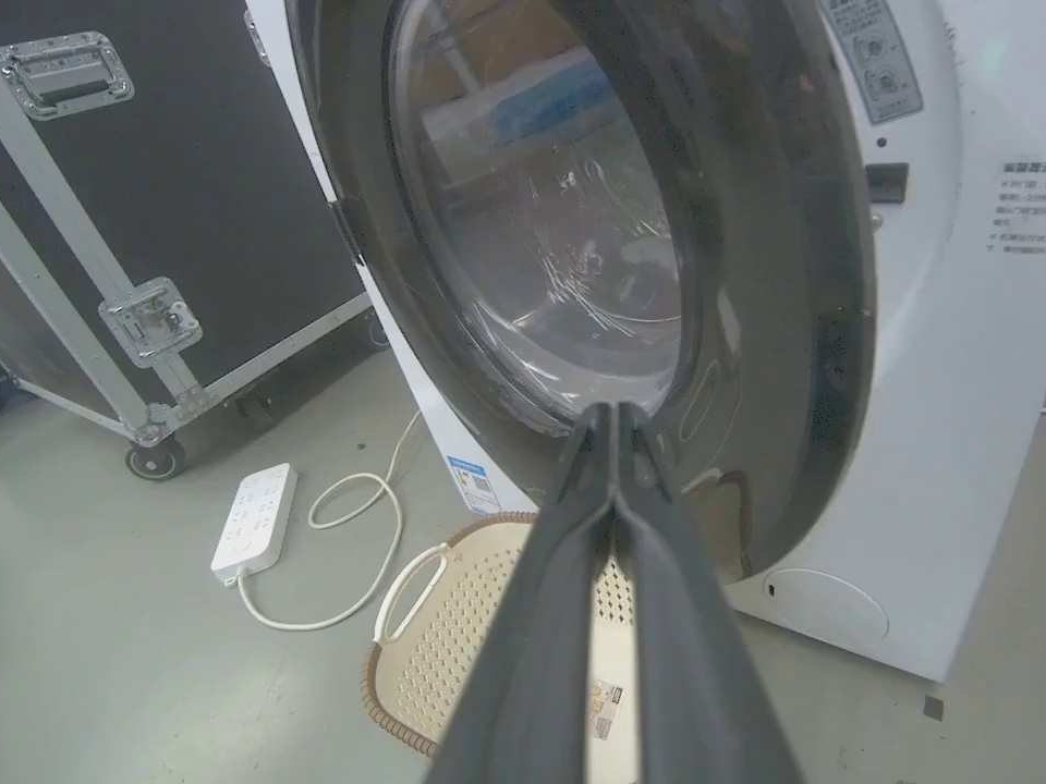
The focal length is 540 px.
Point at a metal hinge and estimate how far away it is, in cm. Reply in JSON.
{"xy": [149, 319], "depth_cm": 90.2}
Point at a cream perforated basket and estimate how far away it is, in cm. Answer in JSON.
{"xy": [421, 657], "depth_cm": 54.0}
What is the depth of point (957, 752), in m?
0.460
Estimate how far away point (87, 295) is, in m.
0.821
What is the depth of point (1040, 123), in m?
0.232
